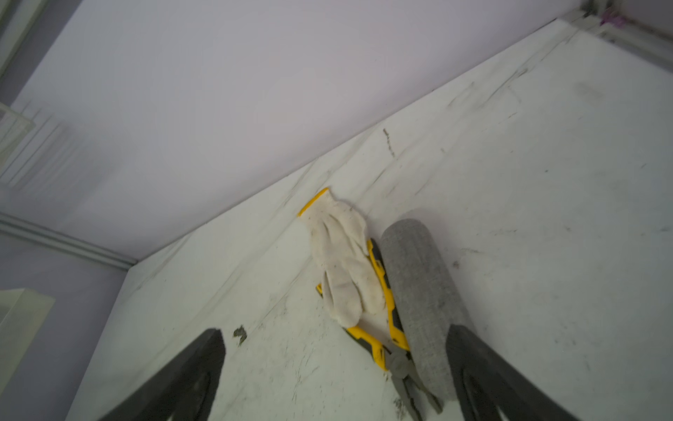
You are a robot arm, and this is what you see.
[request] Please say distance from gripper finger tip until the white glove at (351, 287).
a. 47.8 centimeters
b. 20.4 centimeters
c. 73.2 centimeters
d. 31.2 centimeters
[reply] b.
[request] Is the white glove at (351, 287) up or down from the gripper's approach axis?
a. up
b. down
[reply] b.
